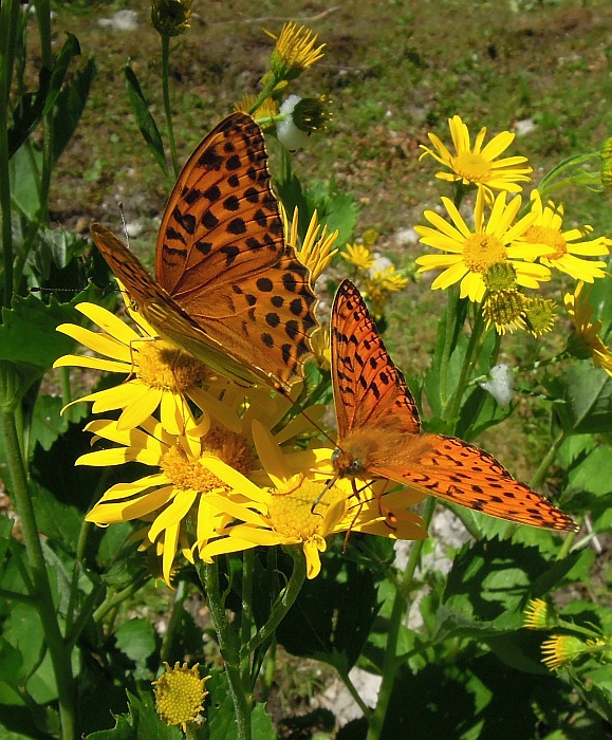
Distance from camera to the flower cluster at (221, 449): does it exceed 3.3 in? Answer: yes
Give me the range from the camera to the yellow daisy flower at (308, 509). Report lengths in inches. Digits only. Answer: 7.3
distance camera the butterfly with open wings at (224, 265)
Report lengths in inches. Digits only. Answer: 8.1
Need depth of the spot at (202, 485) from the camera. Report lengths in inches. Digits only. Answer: 7.4
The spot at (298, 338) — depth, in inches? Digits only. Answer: 7.8
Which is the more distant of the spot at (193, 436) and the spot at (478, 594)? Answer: spot at (478, 594)
